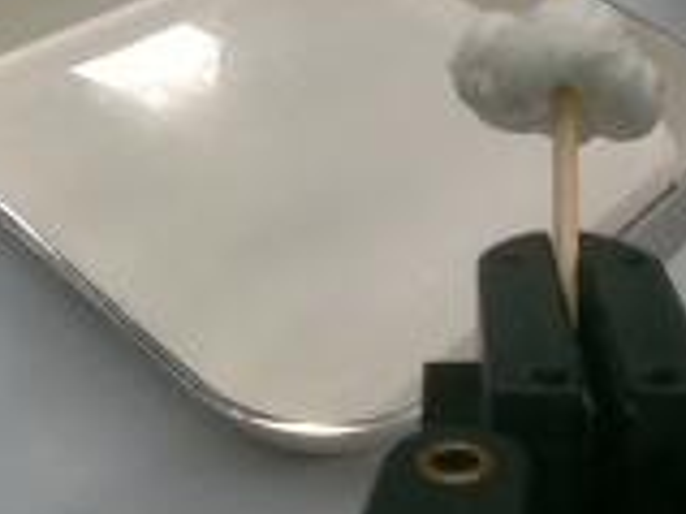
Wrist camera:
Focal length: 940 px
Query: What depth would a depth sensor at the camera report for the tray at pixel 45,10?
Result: About 23.5 cm
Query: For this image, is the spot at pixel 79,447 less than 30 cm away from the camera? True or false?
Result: True
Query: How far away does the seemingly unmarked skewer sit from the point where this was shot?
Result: About 8.6 cm
